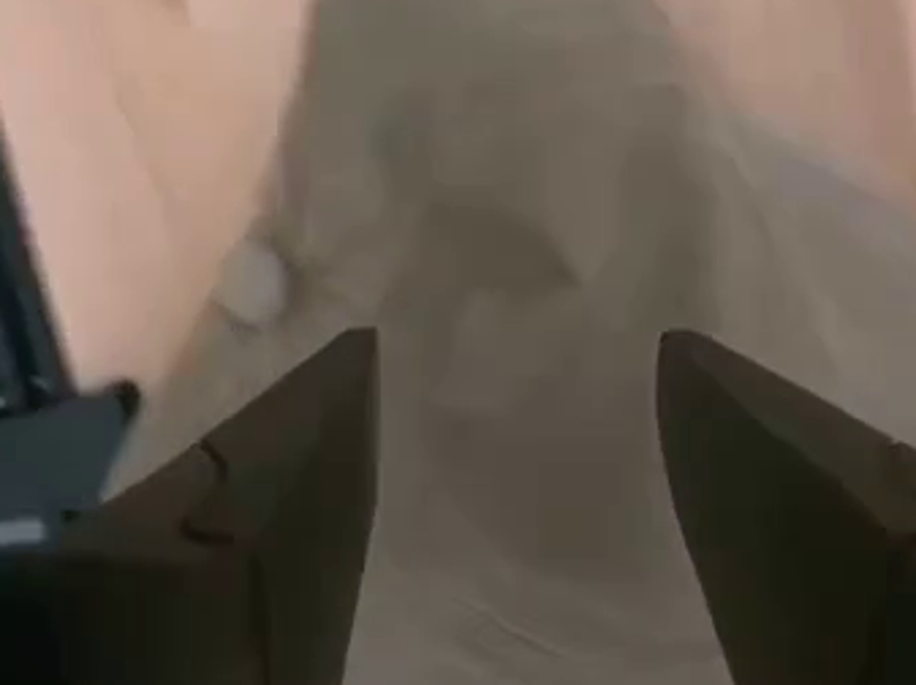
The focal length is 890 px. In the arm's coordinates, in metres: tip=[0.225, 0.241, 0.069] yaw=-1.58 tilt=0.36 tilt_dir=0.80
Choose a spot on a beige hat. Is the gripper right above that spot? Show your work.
Beige hat: at (531, 240)
Going straight down, the gripper lands at: (602, 255)
Gap right in the picture ≈ -0.016 m
Gap up in the picture ≈ 0.003 m
Picture right, in the arm's axes = (cos(yaw), sin(yaw)) = (cos(-1.58), sin(-1.58)) = (-0.009, -1.000)
Picture up, in the arm's axes = (-sin(yaw), cos(yaw)) = (1.000, -0.009)
Move = gap right * picture right + gap up * picture up = -0.016 * (-0.009, -1.000) + 0.003 * (1.000, -0.009) = (0.003, 0.016) m
New position = tip + move = (0.225, 0.241) + (0.003, 0.016) = (0.228, 0.257) m
Length of the move = sqrt(0.003^2 + 0.016^2) = 0.016 m
Lined up (within 0.02 m)? 0.016 < 0.02, so yes
